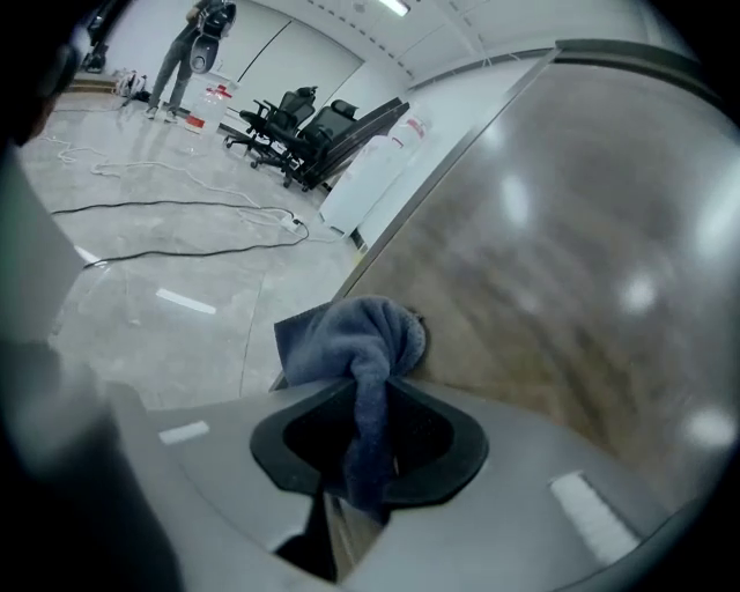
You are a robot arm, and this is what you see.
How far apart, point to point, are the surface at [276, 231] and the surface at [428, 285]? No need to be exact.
about 86cm
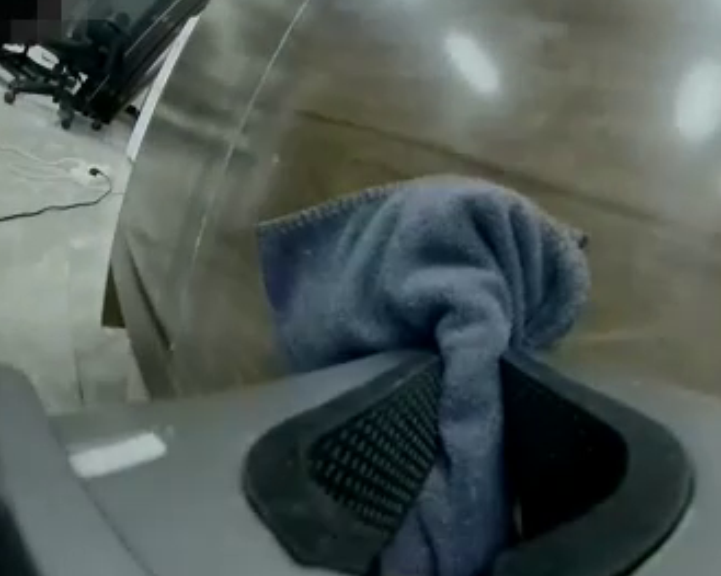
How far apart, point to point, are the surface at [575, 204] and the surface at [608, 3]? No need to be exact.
about 9cm
